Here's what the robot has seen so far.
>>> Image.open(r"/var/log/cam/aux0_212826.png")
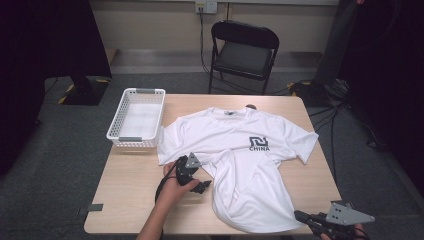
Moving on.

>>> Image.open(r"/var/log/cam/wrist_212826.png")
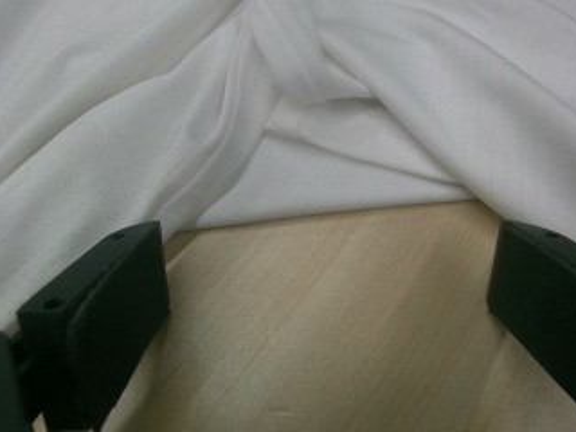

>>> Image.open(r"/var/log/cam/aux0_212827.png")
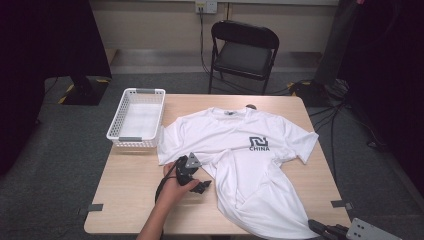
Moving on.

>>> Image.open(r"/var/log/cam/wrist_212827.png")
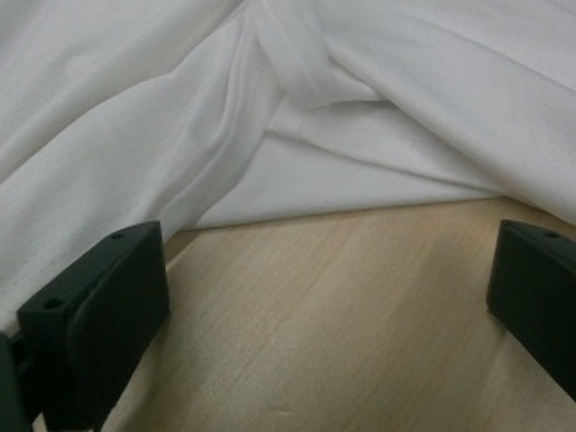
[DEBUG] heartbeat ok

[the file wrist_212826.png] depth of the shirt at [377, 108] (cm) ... 11.5
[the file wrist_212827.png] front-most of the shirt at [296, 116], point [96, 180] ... point [96, 180]
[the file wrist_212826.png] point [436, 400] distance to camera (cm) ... 9.0
